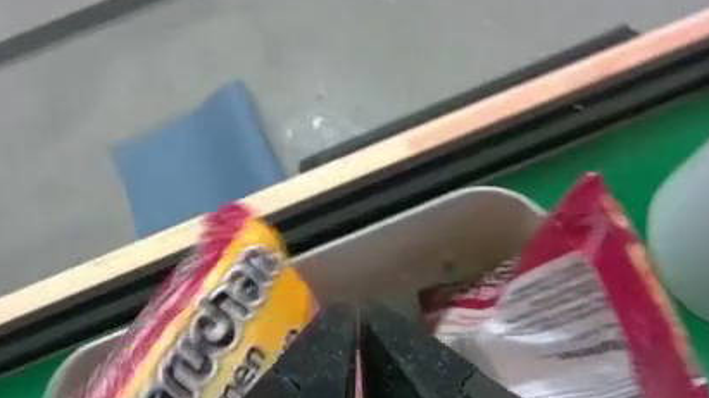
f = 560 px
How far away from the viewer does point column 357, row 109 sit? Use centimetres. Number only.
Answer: 126.1
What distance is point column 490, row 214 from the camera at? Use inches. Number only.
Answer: 8.4
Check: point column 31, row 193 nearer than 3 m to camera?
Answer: Yes.
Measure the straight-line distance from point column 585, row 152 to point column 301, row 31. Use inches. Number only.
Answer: 45.2
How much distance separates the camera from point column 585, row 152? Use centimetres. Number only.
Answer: 29.8
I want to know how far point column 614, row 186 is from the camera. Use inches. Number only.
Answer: 11.4
